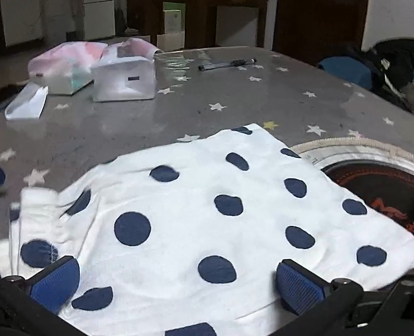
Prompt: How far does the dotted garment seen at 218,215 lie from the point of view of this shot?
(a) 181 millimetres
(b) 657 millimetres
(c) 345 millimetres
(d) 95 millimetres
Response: a

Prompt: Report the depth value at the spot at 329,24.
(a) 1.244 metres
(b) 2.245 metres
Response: b

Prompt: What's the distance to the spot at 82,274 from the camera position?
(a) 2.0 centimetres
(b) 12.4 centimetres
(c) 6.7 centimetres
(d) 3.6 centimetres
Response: b

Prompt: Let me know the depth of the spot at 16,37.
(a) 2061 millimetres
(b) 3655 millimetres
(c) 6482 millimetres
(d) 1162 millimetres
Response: b

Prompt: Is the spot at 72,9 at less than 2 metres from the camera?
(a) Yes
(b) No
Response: b

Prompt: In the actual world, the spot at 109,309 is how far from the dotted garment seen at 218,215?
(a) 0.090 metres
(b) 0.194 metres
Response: a

